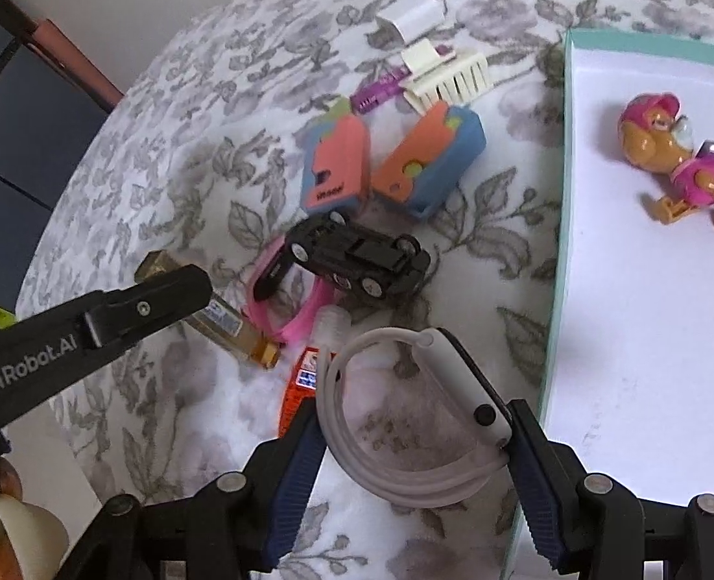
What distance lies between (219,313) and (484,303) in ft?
0.405

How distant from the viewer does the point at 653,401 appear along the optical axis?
0.124 meters

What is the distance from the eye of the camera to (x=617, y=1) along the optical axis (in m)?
0.203

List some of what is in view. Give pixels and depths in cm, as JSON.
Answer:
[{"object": "white adapter", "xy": [410, 19], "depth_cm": 25.8}, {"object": "cream comb clip", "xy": [445, 78], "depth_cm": 20.3}, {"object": "teal-rimmed white tray", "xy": [673, 341], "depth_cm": 12.7}, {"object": "black toy car", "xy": [358, 256], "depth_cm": 18.4}, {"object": "toy pup", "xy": [689, 169], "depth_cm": 12.3}, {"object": "white smartwatch", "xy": [423, 415], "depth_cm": 17.1}]

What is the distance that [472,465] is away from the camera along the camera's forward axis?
100 mm

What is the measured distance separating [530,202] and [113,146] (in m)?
0.622

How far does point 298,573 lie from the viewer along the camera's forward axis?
0.549 feet

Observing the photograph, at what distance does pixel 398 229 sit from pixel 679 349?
0.153 m

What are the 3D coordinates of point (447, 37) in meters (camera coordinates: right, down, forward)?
(0.064, -0.197, 0.260)

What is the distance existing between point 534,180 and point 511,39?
13.4 centimetres

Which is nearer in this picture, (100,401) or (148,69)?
(100,401)

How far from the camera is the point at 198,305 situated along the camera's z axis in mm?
152

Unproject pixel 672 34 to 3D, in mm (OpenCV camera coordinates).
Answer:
(215, -189, 173)

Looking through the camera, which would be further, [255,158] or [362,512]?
[255,158]

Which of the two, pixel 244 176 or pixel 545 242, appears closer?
pixel 545 242

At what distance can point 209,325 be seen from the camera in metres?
0.176

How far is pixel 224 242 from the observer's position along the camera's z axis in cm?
27.9

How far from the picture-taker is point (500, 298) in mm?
174
